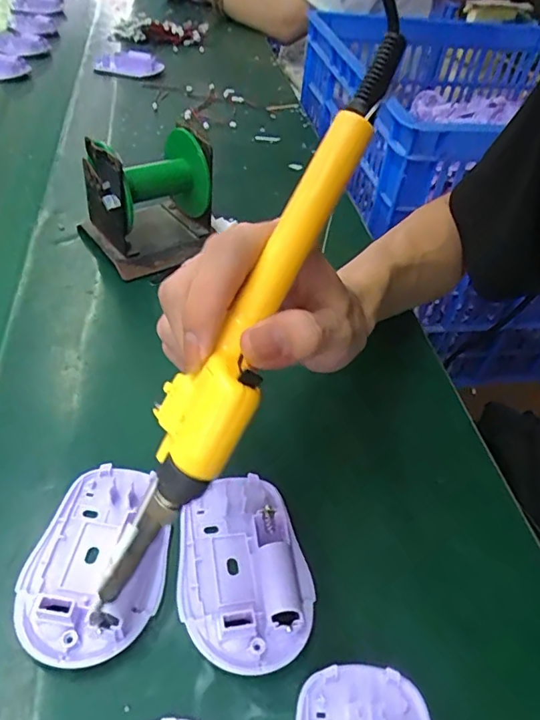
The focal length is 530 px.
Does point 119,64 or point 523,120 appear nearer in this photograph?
point 523,120

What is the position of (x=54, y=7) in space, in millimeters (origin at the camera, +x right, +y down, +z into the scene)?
(-366, -599, 899)

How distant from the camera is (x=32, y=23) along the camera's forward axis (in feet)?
2.67

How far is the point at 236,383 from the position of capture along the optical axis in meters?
0.19

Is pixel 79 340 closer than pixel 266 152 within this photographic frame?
Yes

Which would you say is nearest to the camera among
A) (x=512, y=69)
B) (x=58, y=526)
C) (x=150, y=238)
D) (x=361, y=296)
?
(x=58, y=526)

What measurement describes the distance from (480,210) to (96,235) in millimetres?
300

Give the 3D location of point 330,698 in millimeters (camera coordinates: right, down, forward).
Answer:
(25, 139, 218)

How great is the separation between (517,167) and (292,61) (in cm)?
89.5

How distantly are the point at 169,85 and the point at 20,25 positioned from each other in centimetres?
29.6

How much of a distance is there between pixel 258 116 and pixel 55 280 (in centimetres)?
39.4

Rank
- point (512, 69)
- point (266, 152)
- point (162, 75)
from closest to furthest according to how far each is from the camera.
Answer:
point (266, 152), point (162, 75), point (512, 69)

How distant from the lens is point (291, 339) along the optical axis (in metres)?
0.20

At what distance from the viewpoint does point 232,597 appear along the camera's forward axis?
0.25 metres

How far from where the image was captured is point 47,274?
396 mm

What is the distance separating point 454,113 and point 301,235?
2.222 feet

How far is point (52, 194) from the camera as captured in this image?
477 millimetres

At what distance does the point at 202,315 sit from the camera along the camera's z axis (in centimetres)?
19.6

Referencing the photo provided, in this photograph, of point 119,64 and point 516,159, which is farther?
point 119,64

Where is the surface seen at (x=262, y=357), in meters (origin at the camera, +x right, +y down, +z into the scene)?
(-0.003, -0.001, 0.194)

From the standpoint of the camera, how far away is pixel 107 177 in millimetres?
376

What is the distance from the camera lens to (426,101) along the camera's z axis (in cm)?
87.2

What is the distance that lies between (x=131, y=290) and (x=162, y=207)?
0.350ft
